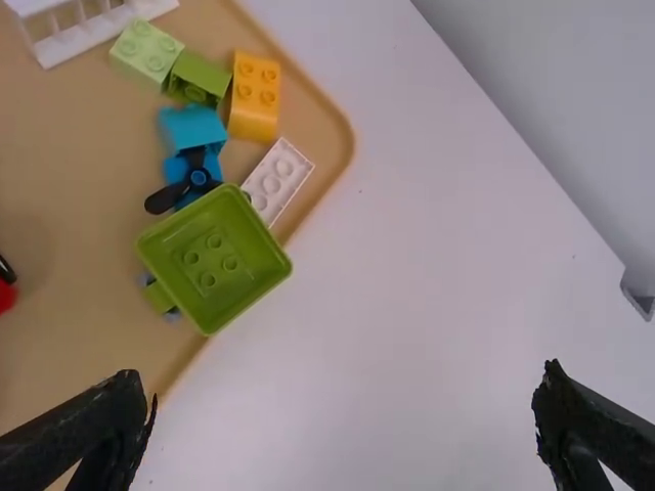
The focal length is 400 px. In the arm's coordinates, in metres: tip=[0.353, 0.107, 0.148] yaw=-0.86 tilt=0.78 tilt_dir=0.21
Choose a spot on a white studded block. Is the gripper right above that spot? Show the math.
White studded block: at (276, 183)
Spot straight below the gripper: (214, 356)
Gap right in the picture ≈ 0.032 m
Gap up in the picture ≈ 0.117 m
Picture right, in the arm's axes = (cos(yaw), sin(yaw)) = (cos(-0.86), sin(-0.86)) = (0.652, -0.758)
Picture up, in the arm's axes = (-sin(yaw), cos(yaw)) = (0.758, 0.652)
Move = gap right * picture right + gap up * picture up = 0.032 * (0.652, -0.758) + 0.117 * (0.758, 0.652) = (0.110, 0.052) m
New position = tip + move = (0.353, 0.107) + (0.110, 0.052) = (0.463, 0.159) m
Distance to move = sqrt(0.110^2 + 0.052^2) = 0.122 m
Lined up (within 0.02 m)? 0.122 >= 0.02, so no
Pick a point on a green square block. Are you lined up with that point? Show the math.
Green square block: at (212, 262)
Spot straight below the gripper: (214, 356)
Gap right in the picture ≈ -0.009 m
Gap up in the picture ≈ 0.057 m
Picture right, in the arm's axes = (cos(yaw), sin(yaw)) = (cos(-0.86), sin(-0.86)) = (0.652, -0.758)
Picture up, in the arm's axes = (-sin(yaw), cos(yaw)) = (0.758, 0.652)
Move = gap right * picture right + gap up * picture up = -0.009 * (0.652, -0.758) + 0.057 * (0.758, 0.652) = (0.037, 0.044) m
New position = tip + move = (0.353, 0.107) + (0.037, 0.044) = (0.390, 0.151) m
Distance to move = sqrt(0.037^2 + 0.044^2) = 0.057 m
Lined up (within 0.02 m)? 0.057 >= 0.02, so no
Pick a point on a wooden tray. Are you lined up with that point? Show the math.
Wooden tray: at (333, 108)
Spot straight below the gripper: (214, 356)
Gap right in the picture ≈ 0.075 m
Gap up in the picture ≈ 0.185 m
Picture right, in the arm's axes = (cos(yaw), sin(yaw)) = (cos(-0.86), sin(-0.86)) = (0.652, -0.758)
Picture up, in the arm's axes = (-sin(yaw), cos(yaw)) = (0.758, 0.652)
Move = gap right * picture right + gap up * picture up = 0.075 * (0.652, -0.758) + 0.185 * (0.758, 0.652) = (0.189, 0.064) m
New position = tip + move = (0.353, 0.107) + (0.189, 0.064) = (0.542, 0.171) m
Distance to move = sqrt(0.189^2 + 0.064^2) = 0.200 m
Lined up (within 0.02 m)? 0.200 >= 0.02, so no
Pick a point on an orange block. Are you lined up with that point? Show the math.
Orange block: at (254, 98)
Spot straight below the gripper: (214, 356)
Gap right in the picture ≈ 0.011 m
Gap up in the picture ≈ 0.170 m
Picture right, in the arm's axes = (cos(yaw), sin(yaw)) = (cos(-0.86), sin(-0.86)) = (0.652, -0.758)
Picture up, in the arm's axes = (-sin(yaw), cos(yaw)) = (0.758, 0.652)
Move = gap right * picture right + gap up * picture up = 0.011 * (0.652, -0.758) + 0.170 * (0.758, 0.652) = (0.136, 0.103) m
New position = tip + move = (0.353, 0.107) + (0.136, 0.103) = (0.489, 0.210) m
Distance to move = sqrt(0.136^2 + 0.103^2) = 0.171 m
Lined up (within 0.02 m)? 0.171 >= 0.02, so no
